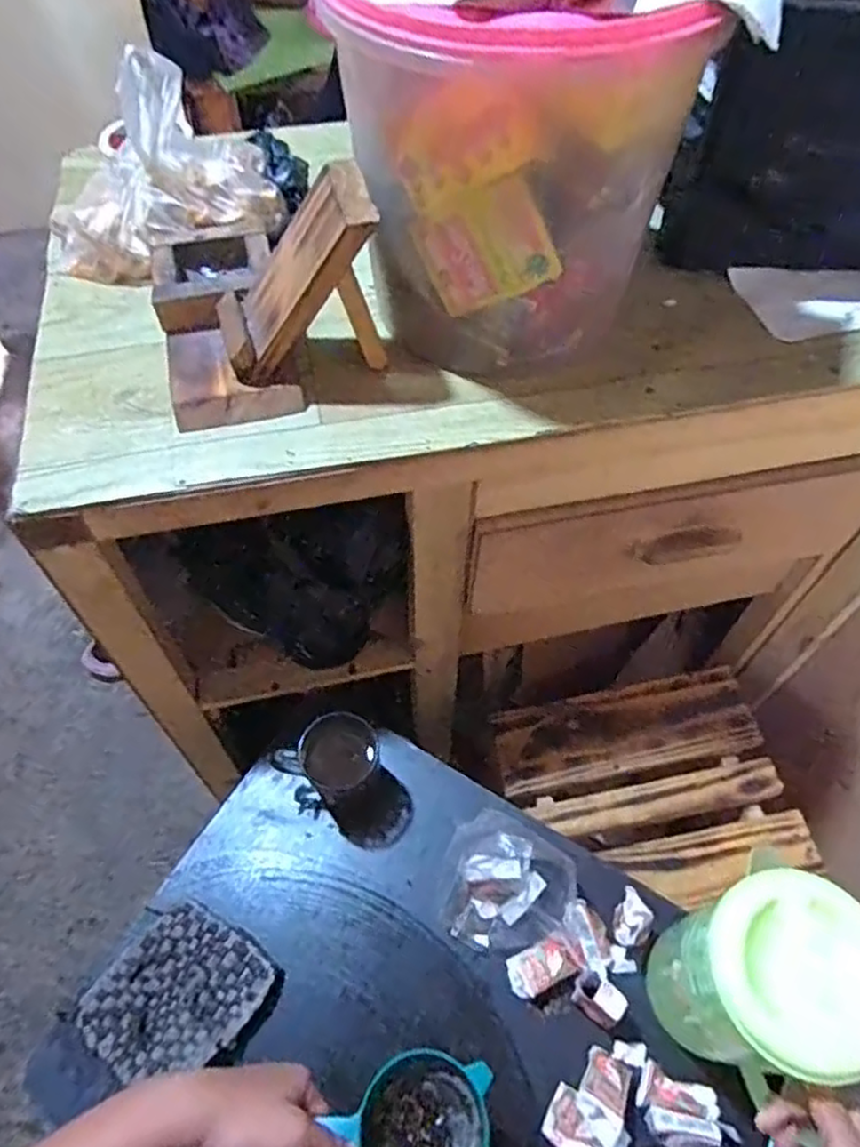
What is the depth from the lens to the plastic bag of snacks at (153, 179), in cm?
61.4
